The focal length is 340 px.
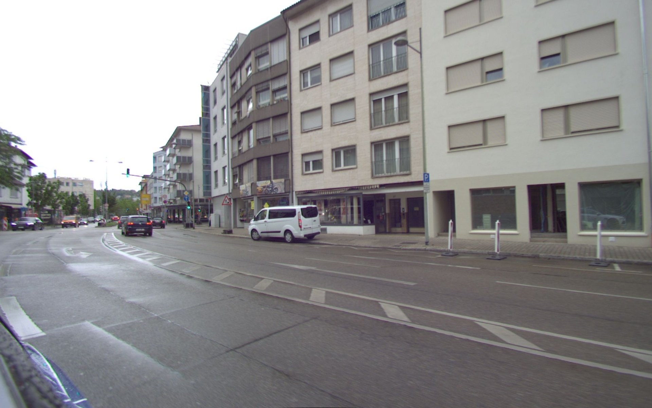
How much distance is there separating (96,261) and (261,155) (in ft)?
54.7

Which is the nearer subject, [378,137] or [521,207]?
[521,207]

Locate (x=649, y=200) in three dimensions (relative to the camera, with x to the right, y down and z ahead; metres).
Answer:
(12.39, -0.10, 12.76)

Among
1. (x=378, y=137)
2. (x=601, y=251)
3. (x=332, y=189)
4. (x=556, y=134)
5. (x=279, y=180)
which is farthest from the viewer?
(x=279, y=180)

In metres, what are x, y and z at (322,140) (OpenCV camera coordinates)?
(0.09, -4.09, 22.77)

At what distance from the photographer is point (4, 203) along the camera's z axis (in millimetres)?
52324

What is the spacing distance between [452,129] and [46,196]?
56.5 meters

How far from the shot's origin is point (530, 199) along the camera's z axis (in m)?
15.6

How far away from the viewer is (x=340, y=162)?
74.0ft

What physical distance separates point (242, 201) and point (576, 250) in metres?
26.7

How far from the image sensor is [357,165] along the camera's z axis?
21.0m

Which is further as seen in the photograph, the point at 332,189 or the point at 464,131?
the point at 332,189

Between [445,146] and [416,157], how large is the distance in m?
1.65

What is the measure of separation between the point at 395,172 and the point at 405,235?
447cm

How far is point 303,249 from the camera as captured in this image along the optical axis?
51.1 feet

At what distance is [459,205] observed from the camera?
1706 cm

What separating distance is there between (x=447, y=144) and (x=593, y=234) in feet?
23.5

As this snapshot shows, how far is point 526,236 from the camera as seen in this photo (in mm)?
15237

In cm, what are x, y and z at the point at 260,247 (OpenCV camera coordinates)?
(-302, 213, 1684)

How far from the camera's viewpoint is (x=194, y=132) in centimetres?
5928

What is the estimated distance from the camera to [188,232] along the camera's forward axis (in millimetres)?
33925

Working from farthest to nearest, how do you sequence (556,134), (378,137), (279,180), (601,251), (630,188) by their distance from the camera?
(279,180) → (378,137) → (556,134) → (630,188) → (601,251)
